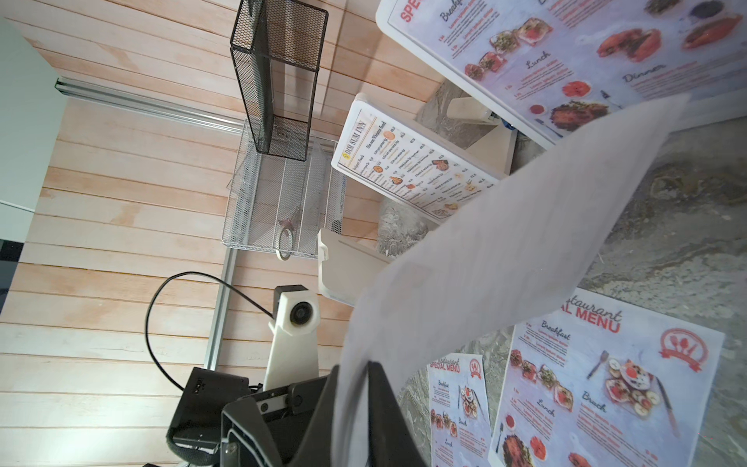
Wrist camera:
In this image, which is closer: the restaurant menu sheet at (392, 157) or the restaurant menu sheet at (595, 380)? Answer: the restaurant menu sheet at (595, 380)
